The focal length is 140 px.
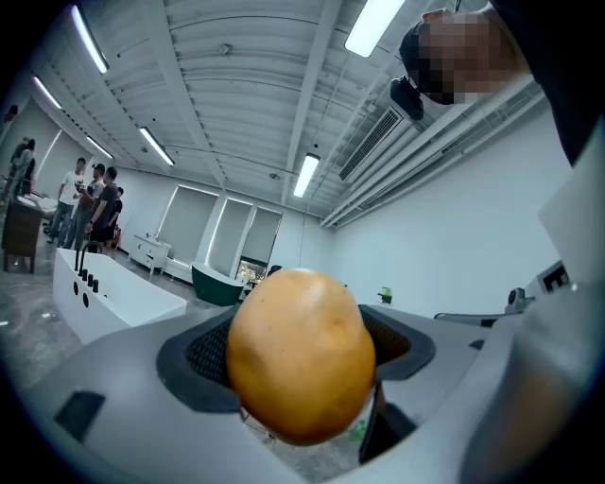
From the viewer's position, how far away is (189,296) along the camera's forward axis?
2374 millimetres

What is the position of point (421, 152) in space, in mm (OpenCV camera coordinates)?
(1291, -951, 1147)

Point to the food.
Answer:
(301,364)

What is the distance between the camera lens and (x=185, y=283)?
2937 mm

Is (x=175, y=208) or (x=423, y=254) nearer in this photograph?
(x=423, y=254)

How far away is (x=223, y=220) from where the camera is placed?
140.34 inches

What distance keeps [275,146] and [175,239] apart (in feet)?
11.79

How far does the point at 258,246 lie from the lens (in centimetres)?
366.3

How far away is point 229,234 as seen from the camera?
3531 millimetres

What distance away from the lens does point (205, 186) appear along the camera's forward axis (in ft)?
11.63

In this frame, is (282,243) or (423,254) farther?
(282,243)

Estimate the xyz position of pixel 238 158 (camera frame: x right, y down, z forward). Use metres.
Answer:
(-1.085, -1.385, 2.121)

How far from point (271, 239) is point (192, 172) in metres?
2.99

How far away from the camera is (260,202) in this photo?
12.511 feet

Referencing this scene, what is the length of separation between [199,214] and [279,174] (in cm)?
253.2

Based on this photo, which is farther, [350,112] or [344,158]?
[344,158]

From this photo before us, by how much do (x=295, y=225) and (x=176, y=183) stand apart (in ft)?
12.89

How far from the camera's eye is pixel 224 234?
3.51 m
